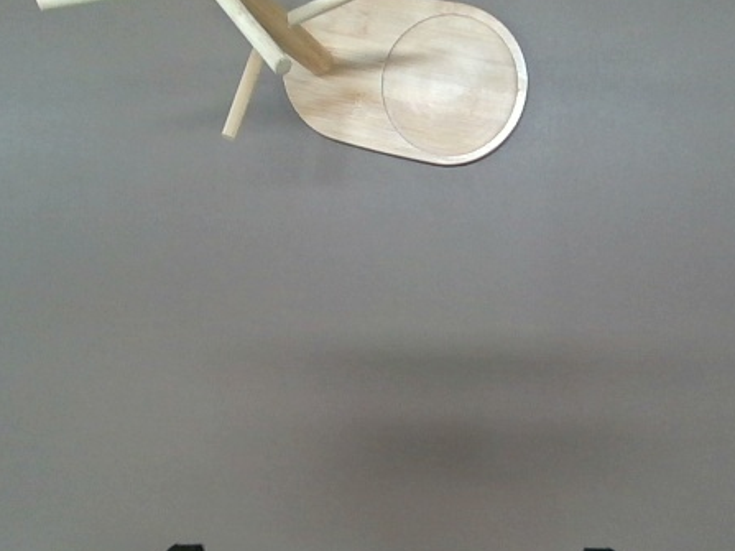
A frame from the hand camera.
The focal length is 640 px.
How far is the rack near <433, 79> from point <518, 397> (centimetres)?
29.8 centimeters
Please tell me the depth of point <461, 81> as seen from the camera. Give it in centimetres.
56.1 centimeters
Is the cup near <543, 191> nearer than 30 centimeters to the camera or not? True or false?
no cup in view
